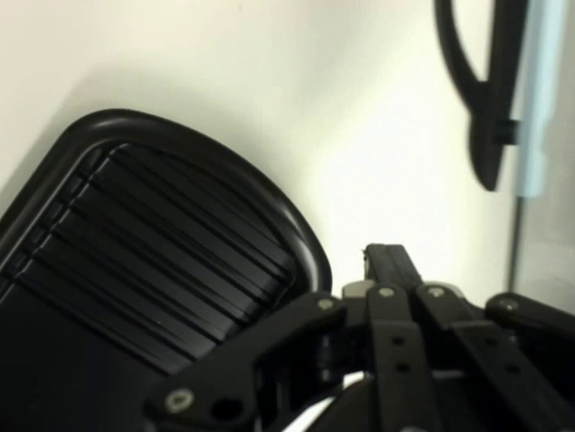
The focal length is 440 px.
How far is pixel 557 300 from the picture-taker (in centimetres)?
27.7

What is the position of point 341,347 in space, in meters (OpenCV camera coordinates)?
(0.015, 0.037, 0.122)

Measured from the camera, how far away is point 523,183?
0.834ft

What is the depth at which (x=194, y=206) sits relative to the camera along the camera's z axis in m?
0.242

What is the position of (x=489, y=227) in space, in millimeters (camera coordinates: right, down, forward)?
(122, 7, 260)

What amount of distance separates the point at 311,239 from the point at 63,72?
14.8 cm

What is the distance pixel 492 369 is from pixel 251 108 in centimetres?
18.0

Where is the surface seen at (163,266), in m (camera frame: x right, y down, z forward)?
(-0.069, 0.028, 0.249)

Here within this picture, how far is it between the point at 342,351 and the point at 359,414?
0.128 ft

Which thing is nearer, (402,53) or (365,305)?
(365,305)

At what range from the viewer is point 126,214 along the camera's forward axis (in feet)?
0.784

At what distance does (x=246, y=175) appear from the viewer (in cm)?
21.1

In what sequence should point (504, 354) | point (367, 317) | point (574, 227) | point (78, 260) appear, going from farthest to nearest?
1. point (574, 227)
2. point (78, 260)
3. point (367, 317)
4. point (504, 354)

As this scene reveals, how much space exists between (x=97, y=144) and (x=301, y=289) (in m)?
0.123

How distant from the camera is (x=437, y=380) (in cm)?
9.1

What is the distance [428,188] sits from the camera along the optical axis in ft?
0.823

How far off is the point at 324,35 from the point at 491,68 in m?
0.093

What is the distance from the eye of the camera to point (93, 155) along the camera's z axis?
223 millimetres

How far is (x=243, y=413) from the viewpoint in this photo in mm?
87

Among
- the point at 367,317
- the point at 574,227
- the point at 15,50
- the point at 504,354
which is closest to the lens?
the point at 504,354

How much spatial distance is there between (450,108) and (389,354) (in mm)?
185

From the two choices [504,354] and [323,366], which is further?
[323,366]
